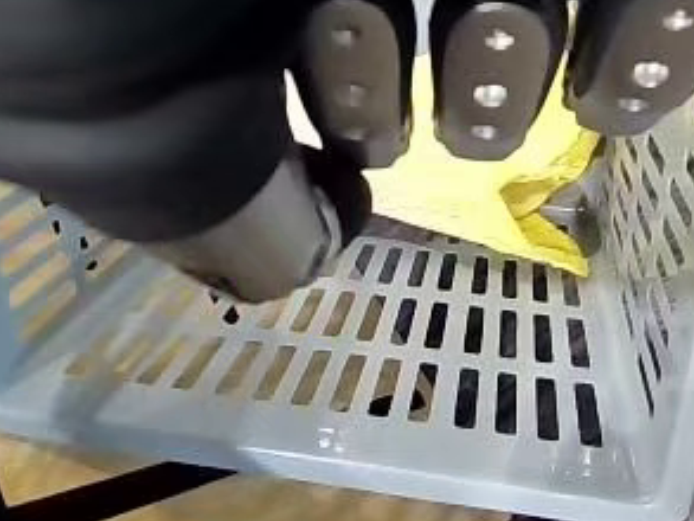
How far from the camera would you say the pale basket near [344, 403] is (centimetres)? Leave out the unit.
31.4
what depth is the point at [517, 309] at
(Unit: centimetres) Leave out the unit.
37.1
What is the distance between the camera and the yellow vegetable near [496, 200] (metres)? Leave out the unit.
0.403
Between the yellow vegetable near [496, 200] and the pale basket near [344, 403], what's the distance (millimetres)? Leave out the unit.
156
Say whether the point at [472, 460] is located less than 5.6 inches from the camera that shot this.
No.
